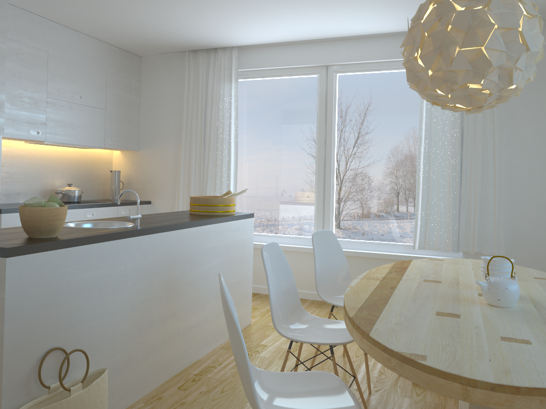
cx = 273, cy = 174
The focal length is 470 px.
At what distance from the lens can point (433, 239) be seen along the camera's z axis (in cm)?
439

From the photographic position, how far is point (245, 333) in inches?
149

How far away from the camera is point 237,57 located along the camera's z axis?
5271mm

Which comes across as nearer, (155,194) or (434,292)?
(434,292)

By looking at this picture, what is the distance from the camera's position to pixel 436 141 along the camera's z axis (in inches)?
174

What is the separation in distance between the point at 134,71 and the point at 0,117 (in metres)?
2.08

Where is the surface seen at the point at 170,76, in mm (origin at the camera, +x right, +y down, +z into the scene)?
(-1213, -1170, 5607)

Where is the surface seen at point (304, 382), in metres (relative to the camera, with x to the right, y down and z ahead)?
(0.12, 0.80, 1.83)

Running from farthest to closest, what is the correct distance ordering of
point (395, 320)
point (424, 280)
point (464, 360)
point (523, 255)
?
point (523, 255)
point (424, 280)
point (395, 320)
point (464, 360)

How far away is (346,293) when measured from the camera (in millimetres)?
2171

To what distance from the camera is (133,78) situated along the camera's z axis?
5638 mm

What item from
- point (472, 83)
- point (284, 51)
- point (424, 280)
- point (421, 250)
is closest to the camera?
point (472, 83)

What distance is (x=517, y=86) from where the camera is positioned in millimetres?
2114

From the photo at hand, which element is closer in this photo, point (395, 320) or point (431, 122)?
point (395, 320)

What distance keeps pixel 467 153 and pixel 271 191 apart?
2051 mm

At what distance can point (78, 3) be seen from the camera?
402cm

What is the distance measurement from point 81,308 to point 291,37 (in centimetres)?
349

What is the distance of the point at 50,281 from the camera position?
203 centimetres

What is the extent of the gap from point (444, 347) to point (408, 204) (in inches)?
130

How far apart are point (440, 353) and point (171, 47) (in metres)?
4.64

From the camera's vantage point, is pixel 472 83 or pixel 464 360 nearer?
pixel 464 360

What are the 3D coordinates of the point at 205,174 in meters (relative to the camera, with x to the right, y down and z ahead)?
(-0.76, 0.00, 5.29)

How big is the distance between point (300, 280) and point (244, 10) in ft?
8.99
